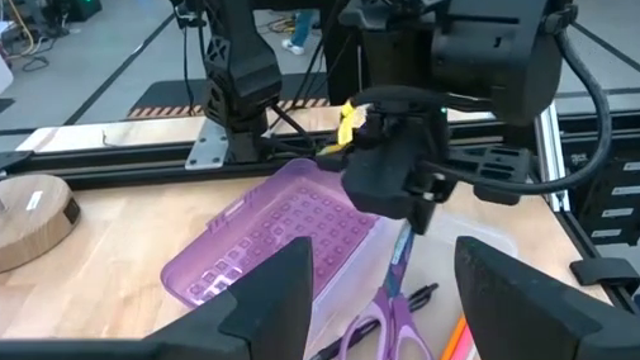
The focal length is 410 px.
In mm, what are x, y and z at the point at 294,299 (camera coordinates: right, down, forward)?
(-5, 24, 83)

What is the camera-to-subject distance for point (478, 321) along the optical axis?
0.089 metres

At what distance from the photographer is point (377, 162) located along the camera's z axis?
0.288m

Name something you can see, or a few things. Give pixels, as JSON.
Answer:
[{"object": "case", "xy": [445, 273]}]

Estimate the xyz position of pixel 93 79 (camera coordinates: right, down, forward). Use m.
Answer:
(-1.692, -0.754, 3.190)

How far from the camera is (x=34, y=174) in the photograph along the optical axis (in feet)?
1.960

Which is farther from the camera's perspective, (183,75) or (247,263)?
(183,75)

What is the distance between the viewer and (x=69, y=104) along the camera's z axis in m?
2.878

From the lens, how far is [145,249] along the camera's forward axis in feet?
1.534

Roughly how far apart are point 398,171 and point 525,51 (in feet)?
0.360

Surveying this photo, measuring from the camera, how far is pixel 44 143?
668 millimetres

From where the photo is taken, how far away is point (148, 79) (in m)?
3.108

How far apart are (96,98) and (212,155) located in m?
2.772

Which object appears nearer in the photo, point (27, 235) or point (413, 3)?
point (413, 3)

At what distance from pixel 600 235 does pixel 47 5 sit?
4.957m

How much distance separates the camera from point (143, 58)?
136.40 inches

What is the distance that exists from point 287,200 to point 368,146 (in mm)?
186

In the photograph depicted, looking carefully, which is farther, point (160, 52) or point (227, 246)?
point (160, 52)
